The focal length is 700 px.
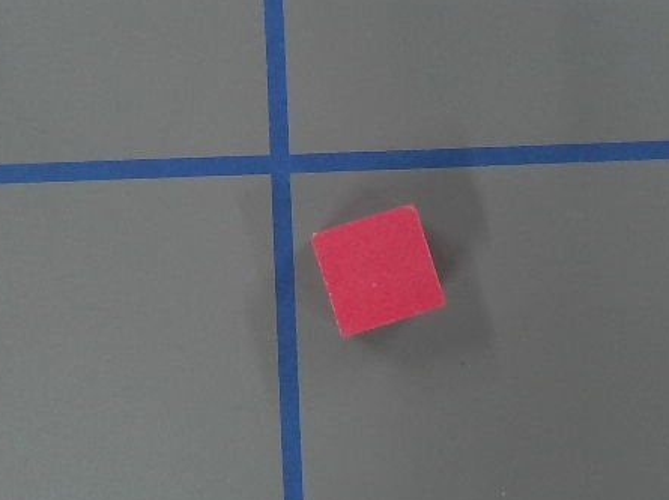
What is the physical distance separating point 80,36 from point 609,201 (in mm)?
286

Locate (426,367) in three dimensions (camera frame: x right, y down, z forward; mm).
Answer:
(48, 61, 364)

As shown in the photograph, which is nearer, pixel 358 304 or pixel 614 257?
pixel 358 304

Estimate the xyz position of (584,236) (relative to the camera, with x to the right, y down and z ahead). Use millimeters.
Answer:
(132, -7, 363)

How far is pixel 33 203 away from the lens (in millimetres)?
359

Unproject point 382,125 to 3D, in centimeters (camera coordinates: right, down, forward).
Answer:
(2.5, -6.5, 36.0)

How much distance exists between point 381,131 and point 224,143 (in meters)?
0.081

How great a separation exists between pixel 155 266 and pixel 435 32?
188mm

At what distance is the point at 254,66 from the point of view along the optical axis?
0.359 metres

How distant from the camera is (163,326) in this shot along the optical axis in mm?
362

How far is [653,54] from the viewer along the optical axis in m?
0.361

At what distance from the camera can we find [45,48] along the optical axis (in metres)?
0.357

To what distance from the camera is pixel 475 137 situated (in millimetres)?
361

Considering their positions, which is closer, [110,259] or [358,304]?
[358,304]

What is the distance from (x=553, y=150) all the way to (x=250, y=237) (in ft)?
0.541

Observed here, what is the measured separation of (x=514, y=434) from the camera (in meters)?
0.366

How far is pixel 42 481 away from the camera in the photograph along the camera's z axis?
0.363 m

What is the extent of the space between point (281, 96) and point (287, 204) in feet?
0.183

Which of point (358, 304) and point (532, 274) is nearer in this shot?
point (358, 304)

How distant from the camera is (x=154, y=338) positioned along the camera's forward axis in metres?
0.362

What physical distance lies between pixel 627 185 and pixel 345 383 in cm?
18.2
